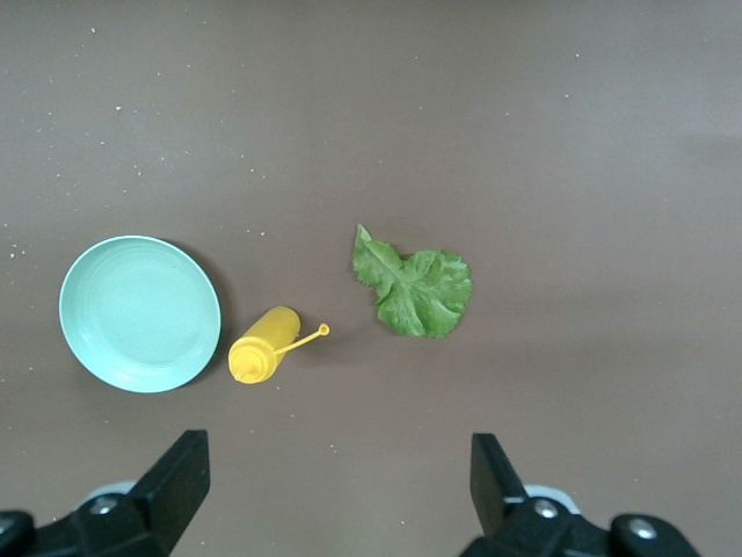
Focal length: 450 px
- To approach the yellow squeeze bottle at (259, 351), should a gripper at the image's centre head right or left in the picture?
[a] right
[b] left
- b
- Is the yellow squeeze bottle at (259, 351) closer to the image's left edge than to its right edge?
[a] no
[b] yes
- b
